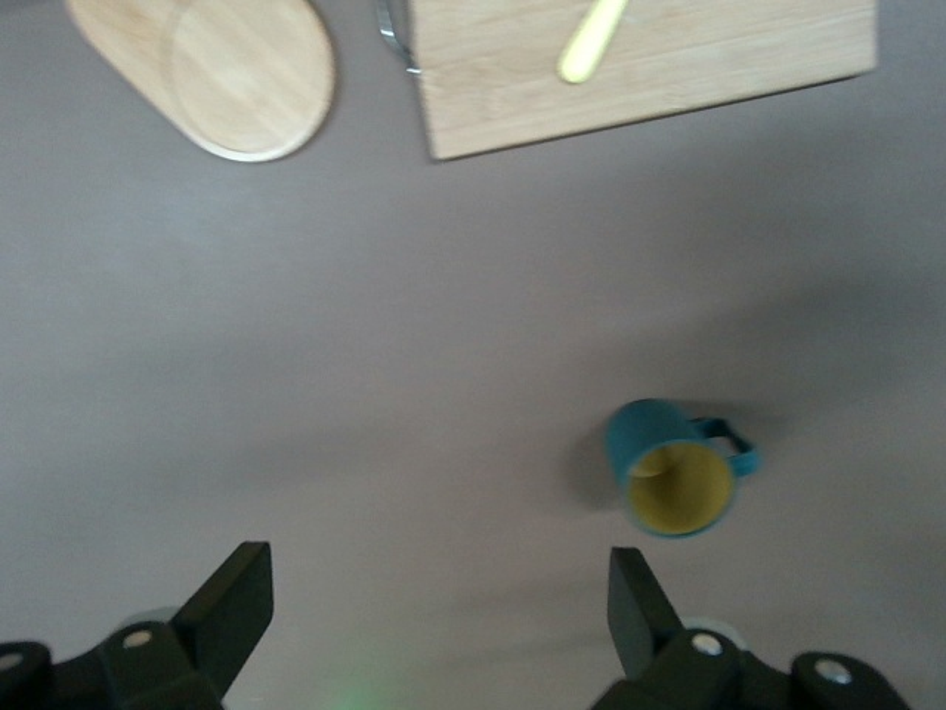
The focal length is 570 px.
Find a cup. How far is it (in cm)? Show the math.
Location: (677, 465)
Edges: (609, 421), (728, 505)
Span in pixels = sqrt((728 - 609)^2 + (505 - 421)^2) = 146 px
Physical span: about 11.6 cm
Distance = focal length * physical span / span in pixels = 570 * 11.6 / 146 = 45.3 cm
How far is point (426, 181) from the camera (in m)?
0.46
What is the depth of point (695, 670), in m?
0.10
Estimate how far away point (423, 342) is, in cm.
49.4
